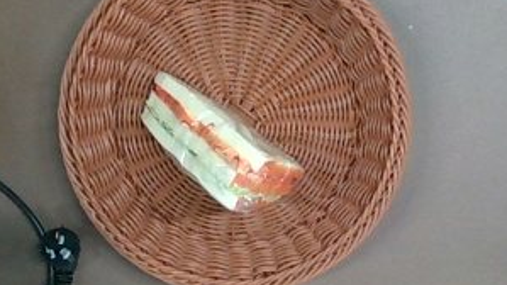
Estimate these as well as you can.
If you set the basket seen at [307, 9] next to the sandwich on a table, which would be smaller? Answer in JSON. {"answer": "sandwich"}
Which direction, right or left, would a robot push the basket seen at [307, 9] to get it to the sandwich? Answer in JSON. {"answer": "left"}
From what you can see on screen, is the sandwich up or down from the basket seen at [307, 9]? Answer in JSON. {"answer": "down"}
